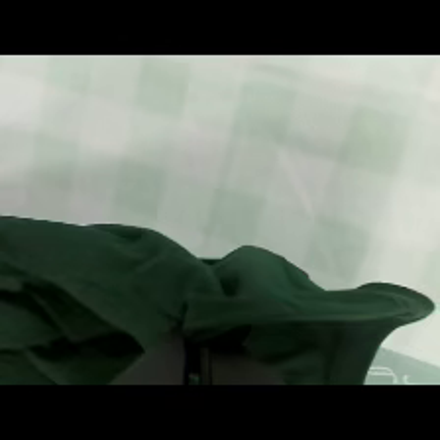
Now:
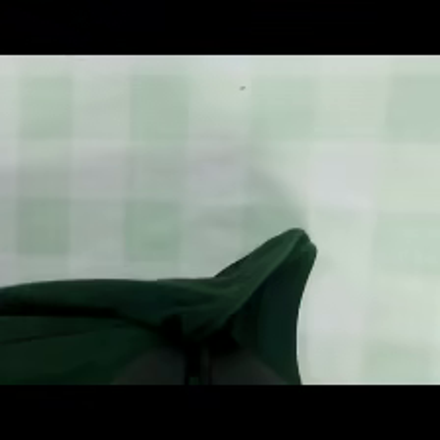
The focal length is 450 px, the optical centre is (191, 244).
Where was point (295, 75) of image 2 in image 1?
out of view
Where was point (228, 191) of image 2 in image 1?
out of view
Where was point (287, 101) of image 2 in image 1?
out of view
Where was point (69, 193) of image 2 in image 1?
out of view
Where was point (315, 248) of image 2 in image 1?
out of view
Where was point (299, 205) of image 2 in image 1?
out of view
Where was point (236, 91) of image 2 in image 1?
out of view
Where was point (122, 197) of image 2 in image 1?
out of view
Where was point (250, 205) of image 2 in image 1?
out of view
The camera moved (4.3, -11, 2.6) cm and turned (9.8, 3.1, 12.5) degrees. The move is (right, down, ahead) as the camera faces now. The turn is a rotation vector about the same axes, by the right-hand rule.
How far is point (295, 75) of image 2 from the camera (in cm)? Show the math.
Same point in image 1: out of view, so can't triangulate
Depth ≈ 28.5 cm
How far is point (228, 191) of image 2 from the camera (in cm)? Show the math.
Same point in image 1: out of view, so can't triangulate
Depth ≈ 30.2 cm
